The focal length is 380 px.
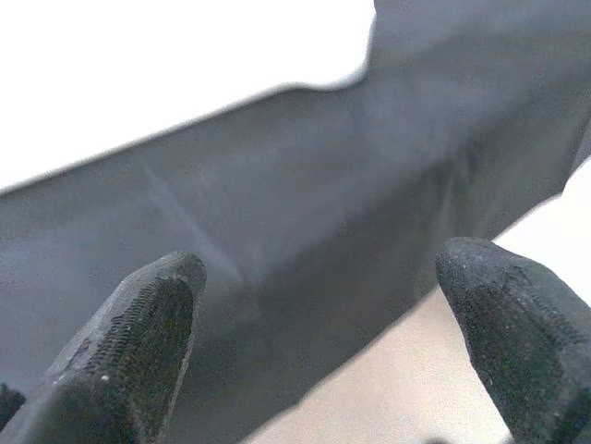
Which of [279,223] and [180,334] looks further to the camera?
[279,223]

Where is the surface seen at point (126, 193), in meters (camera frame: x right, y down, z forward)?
(-0.094, -0.015, 0.205)

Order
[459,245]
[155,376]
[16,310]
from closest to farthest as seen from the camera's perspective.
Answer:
1. [155,376]
2. [459,245]
3. [16,310]

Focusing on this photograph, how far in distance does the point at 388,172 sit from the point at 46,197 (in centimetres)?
18.9

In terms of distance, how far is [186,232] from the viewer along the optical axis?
18.8 cm

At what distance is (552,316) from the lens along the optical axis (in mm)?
63

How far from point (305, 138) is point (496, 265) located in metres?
0.169

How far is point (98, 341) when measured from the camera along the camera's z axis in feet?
0.204

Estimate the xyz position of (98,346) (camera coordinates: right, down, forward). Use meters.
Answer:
(-0.033, 0.021, 0.061)

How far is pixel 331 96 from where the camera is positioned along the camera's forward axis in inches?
10.20

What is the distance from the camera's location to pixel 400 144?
229 millimetres

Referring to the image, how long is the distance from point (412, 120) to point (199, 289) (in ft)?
0.639

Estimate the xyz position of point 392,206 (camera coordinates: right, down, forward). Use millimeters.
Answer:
(54, -8, 215)

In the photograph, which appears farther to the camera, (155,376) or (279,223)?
(279,223)

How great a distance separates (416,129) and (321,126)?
0.060 m

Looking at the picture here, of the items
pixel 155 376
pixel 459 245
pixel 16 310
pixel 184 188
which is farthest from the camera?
pixel 184 188

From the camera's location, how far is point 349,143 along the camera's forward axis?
0.753ft

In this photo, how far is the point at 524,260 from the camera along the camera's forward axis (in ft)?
0.259

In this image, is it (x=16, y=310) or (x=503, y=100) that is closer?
(x=16, y=310)

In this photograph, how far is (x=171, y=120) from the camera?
229 millimetres

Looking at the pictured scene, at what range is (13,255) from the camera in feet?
0.584

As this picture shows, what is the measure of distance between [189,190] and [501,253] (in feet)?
0.535

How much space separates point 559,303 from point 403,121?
196 millimetres
